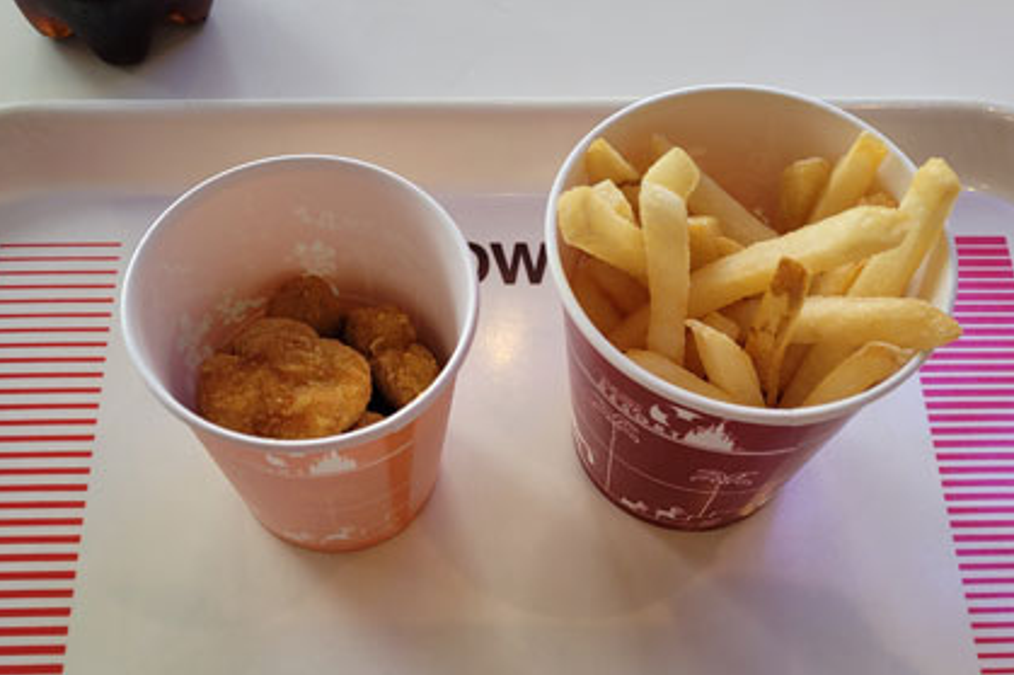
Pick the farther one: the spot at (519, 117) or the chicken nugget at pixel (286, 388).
the spot at (519, 117)
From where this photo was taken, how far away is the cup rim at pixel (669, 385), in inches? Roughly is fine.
11 in
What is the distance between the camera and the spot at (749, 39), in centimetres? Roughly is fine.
46 cm
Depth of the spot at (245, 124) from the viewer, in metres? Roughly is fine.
0.40 m
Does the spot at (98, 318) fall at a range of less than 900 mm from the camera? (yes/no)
yes
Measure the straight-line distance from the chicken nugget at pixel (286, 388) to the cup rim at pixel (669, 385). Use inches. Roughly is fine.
4 in
